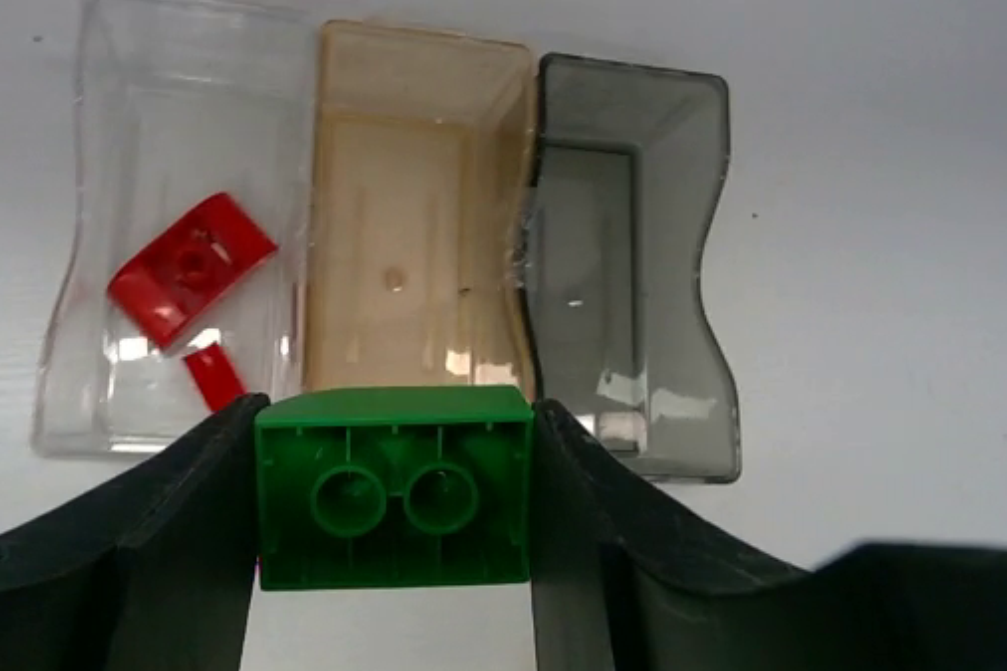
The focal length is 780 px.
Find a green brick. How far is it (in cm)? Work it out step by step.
Pixel: (395, 490)
Edges: (392, 389), (398, 586)
Size in pixels = √((398 − 392)² + (586 − 389)²) = 197 px
Physical size ≈ 3.2 cm
Distance from the camera = focal length × physical size / size in pixels = 780 × 3.2 / 197 = 12.7 cm
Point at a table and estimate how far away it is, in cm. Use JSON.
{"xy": [904, 233], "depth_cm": 39.2}
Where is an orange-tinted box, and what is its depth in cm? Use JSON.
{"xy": [416, 60], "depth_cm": 29.0}
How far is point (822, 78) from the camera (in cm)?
39.6
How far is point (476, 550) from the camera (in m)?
0.123
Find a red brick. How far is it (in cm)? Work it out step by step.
Pixel: (190, 265)
Edges: (132, 320), (248, 214)
Size in pixels = √((248 − 132)² + (320 − 214)²) = 157 px
Physical size ≈ 6.0 cm
Distance from the camera = focal length × physical size / size in pixels = 780 × 6.0 / 157 = 29.8 cm
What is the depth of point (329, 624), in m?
0.309
